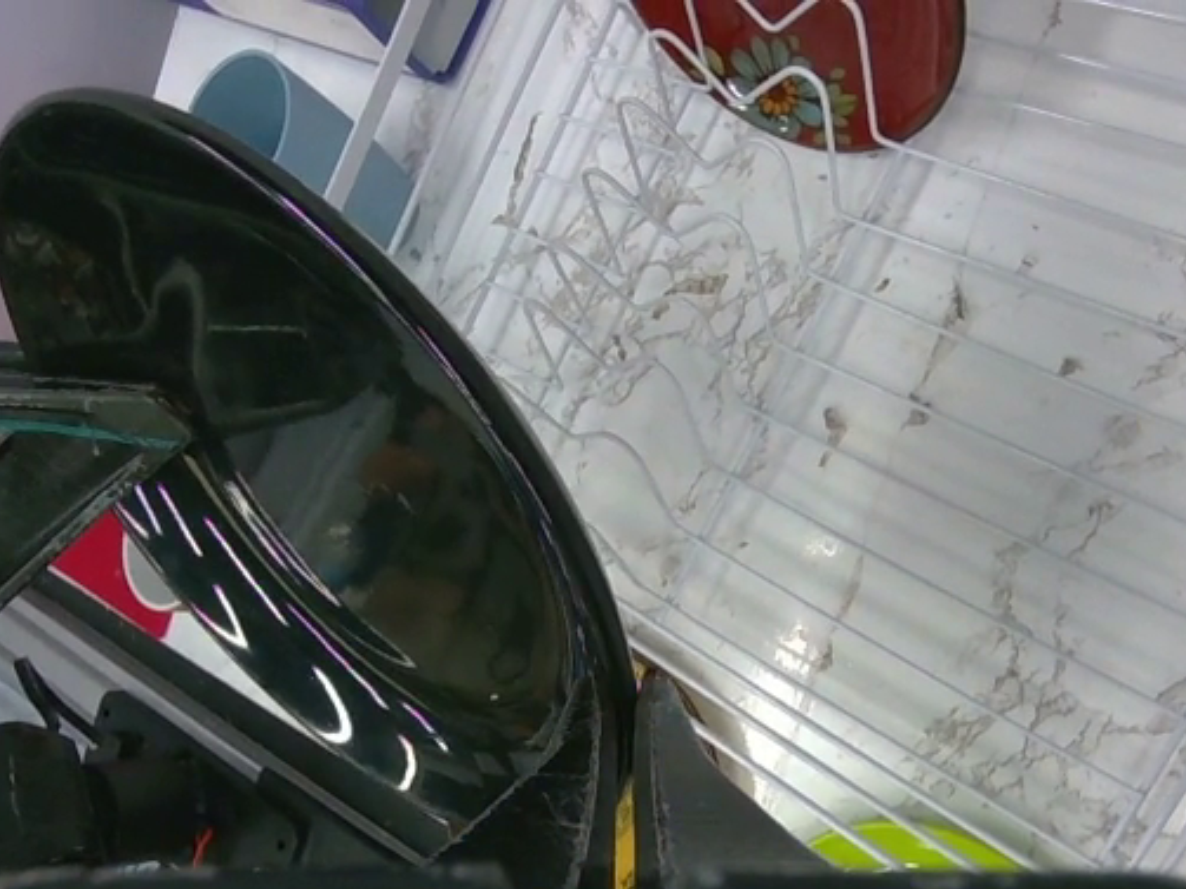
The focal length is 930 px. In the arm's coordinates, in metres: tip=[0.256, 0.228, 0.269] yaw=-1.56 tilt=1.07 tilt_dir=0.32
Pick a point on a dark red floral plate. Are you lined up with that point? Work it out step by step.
Dark red floral plate: pixel (916, 36)
Going straight down, the gripper lands at: (932, 686)
Error right in the image: about 0.019 m
Error up in the image: about 0.224 m
Image right, in the arm's axes = (cos(yaw), sin(yaw)) = (cos(-1.56), sin(-1.56)) = (0.011, -1.000)
Image up, in the arm's axes = (-sin(yaw), cos(yaw)) = (1.000, 0.011)
Move = error right * image right + error up * image up = 0.019 * (0.011, -1.000) + 0.224 * (1.000, 0.011) = (0.224, -0.017) m
New position = tip + move = (0.256, 0.228) + (0.224, -0.017) = (0.480, 0.211) m
Distance to move = sqrt(0.224^2 + (-0.017)^2) = 0.225 m
Lined up (within 0.02 m)? 0.225 >= 0.02, so no
